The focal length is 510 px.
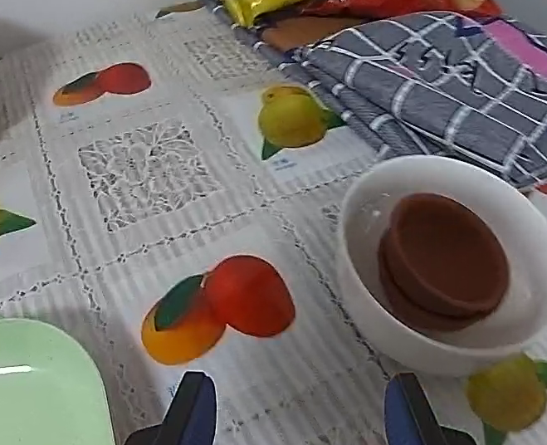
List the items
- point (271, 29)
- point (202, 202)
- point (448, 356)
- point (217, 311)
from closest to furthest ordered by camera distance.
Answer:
point (448, 356)
point (217, 311)
point (202, 202)
point (271, 29)

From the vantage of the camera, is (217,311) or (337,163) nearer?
(217,311)

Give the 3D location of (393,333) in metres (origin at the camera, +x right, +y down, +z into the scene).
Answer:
(0.051, 0.047, 0.211)

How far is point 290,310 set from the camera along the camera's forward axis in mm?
272

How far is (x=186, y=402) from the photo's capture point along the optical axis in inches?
3.95

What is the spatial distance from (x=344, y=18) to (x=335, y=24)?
1.9cm

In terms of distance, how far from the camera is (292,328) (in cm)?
26.5

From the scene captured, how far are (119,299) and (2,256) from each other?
0.08m

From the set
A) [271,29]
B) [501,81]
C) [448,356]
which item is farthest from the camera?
[271,29]

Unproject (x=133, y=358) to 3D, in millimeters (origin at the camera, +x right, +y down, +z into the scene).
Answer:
(-72, 68, 247)

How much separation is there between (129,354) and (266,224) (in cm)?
11.4

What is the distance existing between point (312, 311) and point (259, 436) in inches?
2.97

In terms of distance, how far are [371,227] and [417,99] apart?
0.365ft

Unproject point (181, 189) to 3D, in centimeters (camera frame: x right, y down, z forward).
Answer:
(-5.9, -2.1, 32.6)

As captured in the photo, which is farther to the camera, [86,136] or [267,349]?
[86,136]

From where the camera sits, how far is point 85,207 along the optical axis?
0.31 metres

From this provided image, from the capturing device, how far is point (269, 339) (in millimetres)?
260

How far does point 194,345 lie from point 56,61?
31.9 centimetres

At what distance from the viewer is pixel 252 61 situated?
17.01 inches

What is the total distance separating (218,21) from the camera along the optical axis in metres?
0.48

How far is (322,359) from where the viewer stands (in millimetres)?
254

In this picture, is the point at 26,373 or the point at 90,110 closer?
the point at 26,373

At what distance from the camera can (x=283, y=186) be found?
33.4cm
